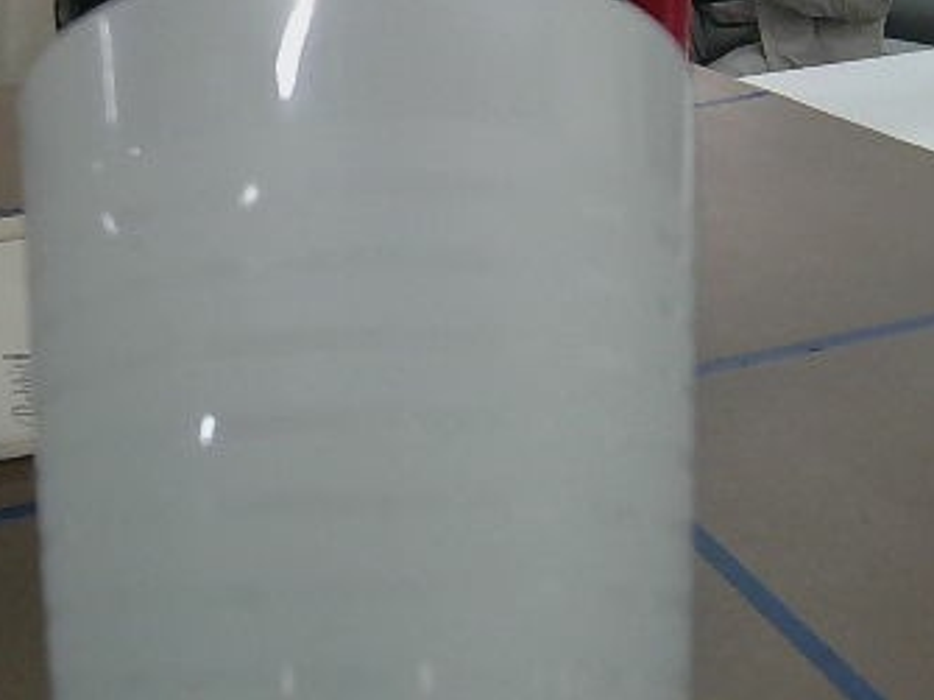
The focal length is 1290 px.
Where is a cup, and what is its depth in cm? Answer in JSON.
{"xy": [271, 163], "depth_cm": 13.5}
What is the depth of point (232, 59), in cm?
13.8
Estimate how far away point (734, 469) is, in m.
0.539
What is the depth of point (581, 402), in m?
0.138
